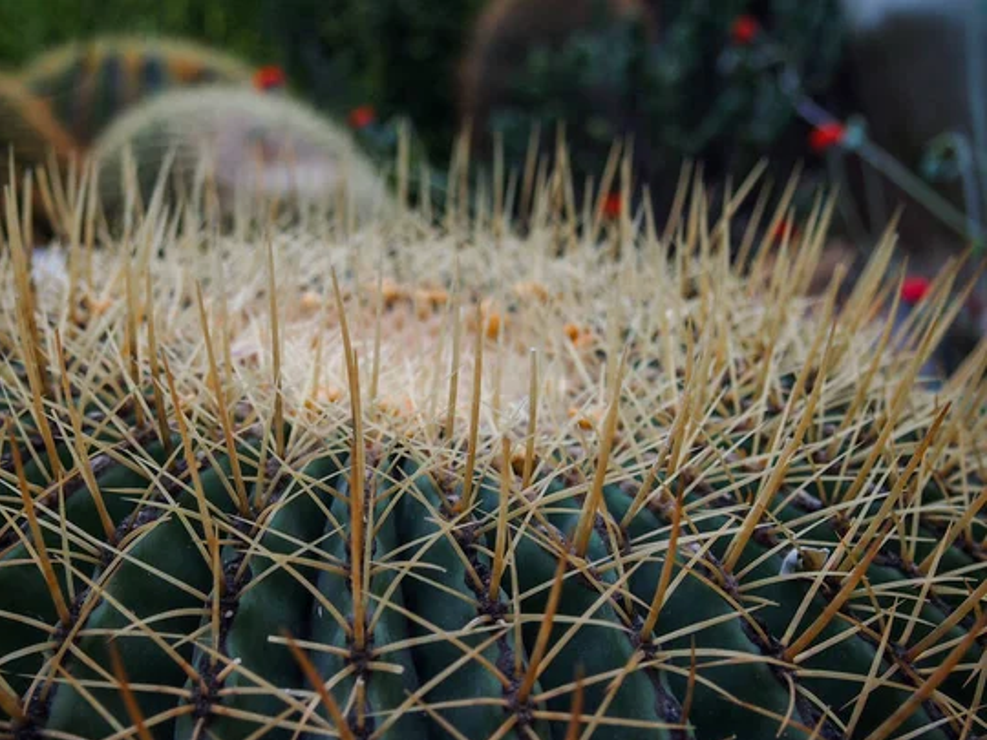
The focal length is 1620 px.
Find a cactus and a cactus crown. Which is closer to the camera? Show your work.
Cactus: at (234, 148), depth ≈ 206.1 cm
Cactus crown: at (123, 77), depth ≈ 255.7 cm
Depths: 206.1 < 255.7
Closer: cactus
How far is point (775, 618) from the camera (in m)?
1.176
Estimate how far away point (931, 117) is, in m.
2.651
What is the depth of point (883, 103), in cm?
271.0
